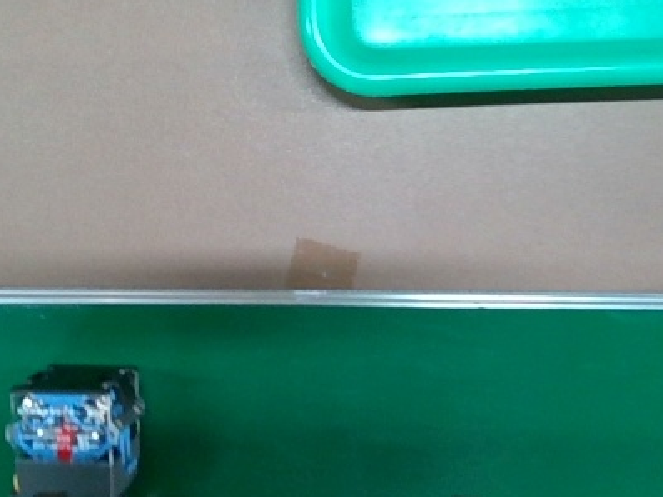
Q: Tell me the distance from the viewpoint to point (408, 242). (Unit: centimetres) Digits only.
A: 28.7
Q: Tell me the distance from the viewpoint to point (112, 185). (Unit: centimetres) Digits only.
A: 28.8
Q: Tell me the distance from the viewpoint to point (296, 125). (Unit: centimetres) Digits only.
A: 28.2
